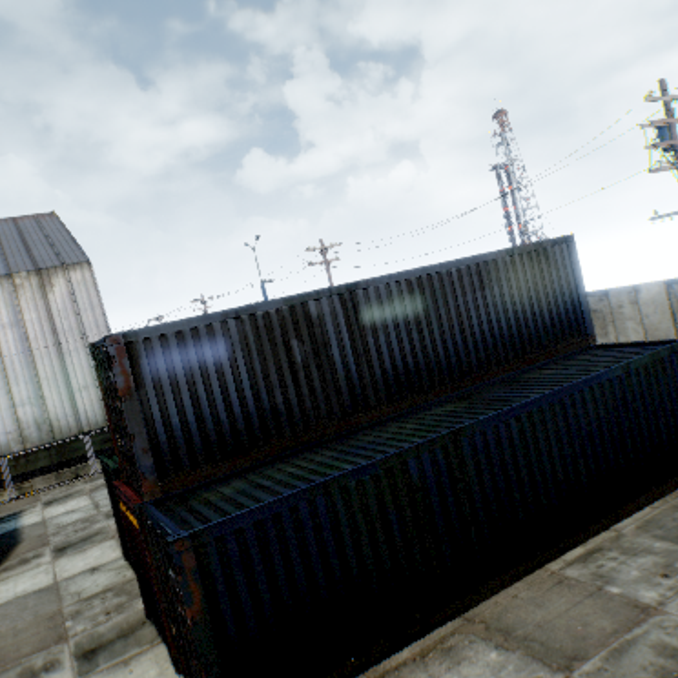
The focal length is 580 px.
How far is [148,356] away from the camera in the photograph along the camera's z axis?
10.3 m

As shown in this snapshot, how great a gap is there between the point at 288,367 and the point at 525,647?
6.15 m

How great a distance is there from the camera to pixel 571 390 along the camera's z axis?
11848mm

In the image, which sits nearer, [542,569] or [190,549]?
[190,549]

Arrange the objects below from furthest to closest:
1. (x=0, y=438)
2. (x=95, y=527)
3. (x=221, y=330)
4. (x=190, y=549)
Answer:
1. (x=0, y=438)
2. (x=95, y=527)
3. (x=221, y=330)
4. (x=190, y=549)

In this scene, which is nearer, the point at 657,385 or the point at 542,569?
the point at 542,569

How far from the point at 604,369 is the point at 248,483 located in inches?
318

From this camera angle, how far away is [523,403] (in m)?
11.2

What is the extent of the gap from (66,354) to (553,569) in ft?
92.1

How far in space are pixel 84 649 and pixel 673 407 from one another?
1351 centimetres

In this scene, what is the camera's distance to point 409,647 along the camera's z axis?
949 cm

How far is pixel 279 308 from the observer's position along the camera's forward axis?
1163 cm

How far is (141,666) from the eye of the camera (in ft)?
34.6

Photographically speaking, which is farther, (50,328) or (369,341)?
(50,328)

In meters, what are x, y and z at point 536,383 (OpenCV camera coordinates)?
(4.29, 0.98, 13.12)

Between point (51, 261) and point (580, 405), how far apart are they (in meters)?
30.8

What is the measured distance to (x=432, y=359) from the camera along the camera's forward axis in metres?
13.4

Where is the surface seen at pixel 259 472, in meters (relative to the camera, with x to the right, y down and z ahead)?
(-1.51, 2.49, 10.80)

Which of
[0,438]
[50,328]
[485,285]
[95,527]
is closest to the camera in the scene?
[485,285]

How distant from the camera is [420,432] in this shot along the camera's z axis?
1108 centimetres

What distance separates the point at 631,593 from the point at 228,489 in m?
6.78

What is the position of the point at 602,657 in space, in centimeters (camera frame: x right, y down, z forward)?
(362, 441, 841)

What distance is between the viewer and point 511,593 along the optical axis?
10.5 m
